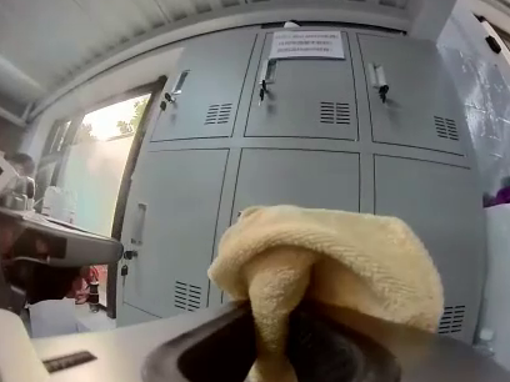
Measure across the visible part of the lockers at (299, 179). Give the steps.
Real size ≈ 25.1 cm
Endpoints: (238, 179), (358, 180)
Size in the image = √((358 - 238)² + (180 - 179)²) = 120 px
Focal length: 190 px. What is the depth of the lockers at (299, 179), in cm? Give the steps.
Distance from the camera = focal length · real size / size in the image = 190 · 25.1 / 120 = 39.7 cm
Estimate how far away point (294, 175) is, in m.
0.38
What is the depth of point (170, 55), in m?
1.28
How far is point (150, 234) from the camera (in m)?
0.41
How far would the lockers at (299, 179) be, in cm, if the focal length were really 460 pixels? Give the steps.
Distance from the camera = focal length · real size / size in the image = 460 · 25.1 / 120 = 96.2 cm
